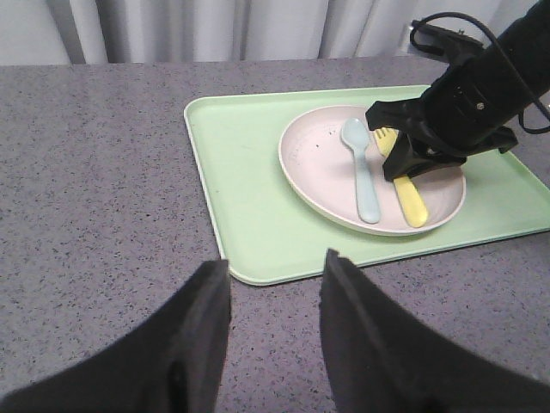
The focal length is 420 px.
Find the depth of the point at (x=501, y=15).
about 717 millimeters
Find the depth of the point at (x=284, y=100).
about 549 millimeters
Find the depth of the point at (x=270, y=315).
about 338 millimeters
Find the depth of the point at (x=400, y=350).
about 70 millimeters
Find the depth of the point at (x=102, y=58).
about 574 millimeters
Find the depth of the point at (x=20, y=277).
about 332 millimeters
Calculate the distance from the point at (x=378, y=330) to the point at (x=20, y=277).
about 339 millimeters
What's the depth of the point at (x=378, y=330) in this frame?
about 77 millimeters
